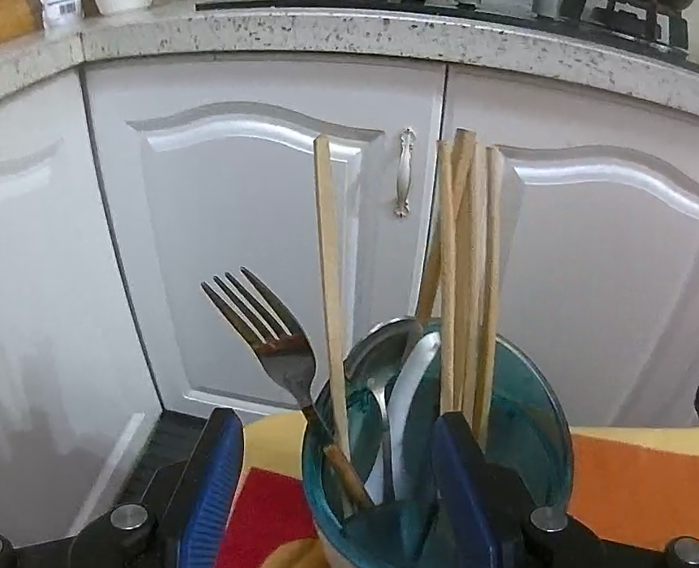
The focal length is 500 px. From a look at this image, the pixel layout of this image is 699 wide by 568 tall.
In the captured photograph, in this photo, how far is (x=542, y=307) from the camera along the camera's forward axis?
63.1 cm

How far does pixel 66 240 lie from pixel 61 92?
0.194m

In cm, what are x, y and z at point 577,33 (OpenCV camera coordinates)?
(25.9, -28.5, 47.3)

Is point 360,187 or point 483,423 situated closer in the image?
point 483,423

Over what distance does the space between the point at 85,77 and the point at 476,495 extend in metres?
0.659

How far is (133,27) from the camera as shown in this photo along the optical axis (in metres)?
0.477

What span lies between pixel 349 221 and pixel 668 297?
1.461 feet

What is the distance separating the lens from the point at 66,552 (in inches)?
2.49

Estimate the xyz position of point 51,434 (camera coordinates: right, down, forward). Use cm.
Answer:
(-40.7, 20.2, 57.3)

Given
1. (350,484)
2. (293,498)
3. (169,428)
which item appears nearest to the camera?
(350,484)

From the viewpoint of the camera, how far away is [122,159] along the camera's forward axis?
607mm

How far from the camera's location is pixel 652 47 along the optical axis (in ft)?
1.778

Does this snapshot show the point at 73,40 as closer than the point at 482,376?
No

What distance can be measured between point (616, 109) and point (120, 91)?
58.3cm

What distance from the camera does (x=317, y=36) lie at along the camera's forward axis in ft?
1.516

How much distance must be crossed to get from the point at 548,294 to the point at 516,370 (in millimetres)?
428

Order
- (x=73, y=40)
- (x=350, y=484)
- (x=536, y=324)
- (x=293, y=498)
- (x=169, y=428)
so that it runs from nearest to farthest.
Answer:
(x=350, y=484) → (x=293, y=498) → (x=73, y=40) → (x=536, y=324) → (x=169, y=428)

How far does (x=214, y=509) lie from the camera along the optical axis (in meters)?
0.087

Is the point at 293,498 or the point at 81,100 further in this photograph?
the point at 81,100

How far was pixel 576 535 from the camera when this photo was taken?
7.0 centimetres

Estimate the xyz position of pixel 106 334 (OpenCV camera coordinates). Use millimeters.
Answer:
(-375, 76, 705)

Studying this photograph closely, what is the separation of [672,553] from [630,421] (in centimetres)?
81.1

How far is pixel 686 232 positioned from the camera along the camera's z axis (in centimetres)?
52.5
